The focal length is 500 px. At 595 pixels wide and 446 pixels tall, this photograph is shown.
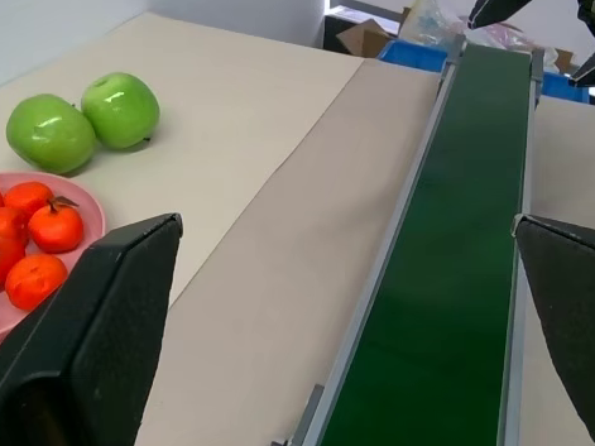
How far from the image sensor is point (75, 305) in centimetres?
6.7

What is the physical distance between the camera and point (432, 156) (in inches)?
16.16

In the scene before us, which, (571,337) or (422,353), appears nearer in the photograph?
(571,337)

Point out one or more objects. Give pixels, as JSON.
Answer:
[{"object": "conveyor belt", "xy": [444, 312]}]

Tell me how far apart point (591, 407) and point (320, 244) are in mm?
341

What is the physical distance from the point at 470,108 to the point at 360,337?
30.1 centimetres

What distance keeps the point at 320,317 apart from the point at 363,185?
166mm

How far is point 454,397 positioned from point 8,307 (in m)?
0.296

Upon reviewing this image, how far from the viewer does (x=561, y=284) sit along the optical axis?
8.7cm

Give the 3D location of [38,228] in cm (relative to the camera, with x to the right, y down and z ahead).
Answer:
(-19.3, 0.4, 37.2)

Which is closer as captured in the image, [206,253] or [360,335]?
[360,335]

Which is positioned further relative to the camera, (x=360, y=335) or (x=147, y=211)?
(x=147, y=211)

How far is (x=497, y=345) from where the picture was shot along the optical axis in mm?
264

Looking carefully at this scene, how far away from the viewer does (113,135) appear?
47.7 cm

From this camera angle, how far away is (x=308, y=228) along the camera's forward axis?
43.2cm

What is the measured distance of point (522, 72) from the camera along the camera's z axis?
21.17 inches

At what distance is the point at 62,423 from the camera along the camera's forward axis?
0.063 metres

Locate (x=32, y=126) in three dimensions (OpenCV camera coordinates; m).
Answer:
(-0.229, -0.083, 0.426)
